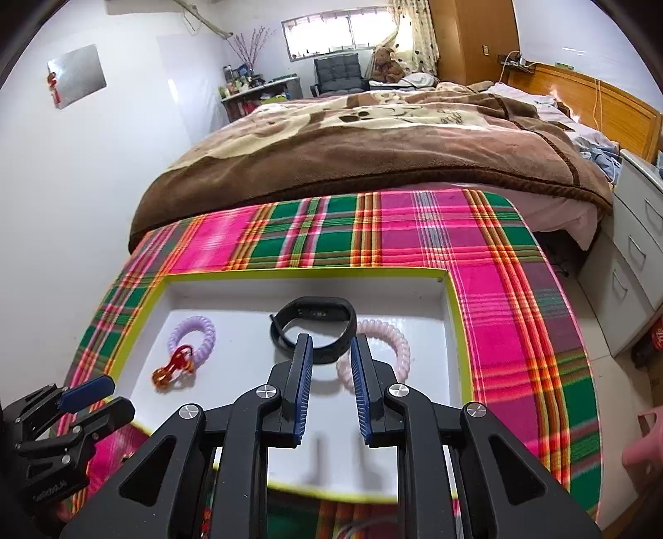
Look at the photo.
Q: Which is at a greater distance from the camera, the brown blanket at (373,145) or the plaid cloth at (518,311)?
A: brown blanket
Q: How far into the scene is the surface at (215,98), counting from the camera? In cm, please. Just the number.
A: 187.5
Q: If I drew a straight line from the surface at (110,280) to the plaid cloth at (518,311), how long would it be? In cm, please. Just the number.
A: 167.0
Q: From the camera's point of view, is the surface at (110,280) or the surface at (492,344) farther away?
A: surface at (110,280)
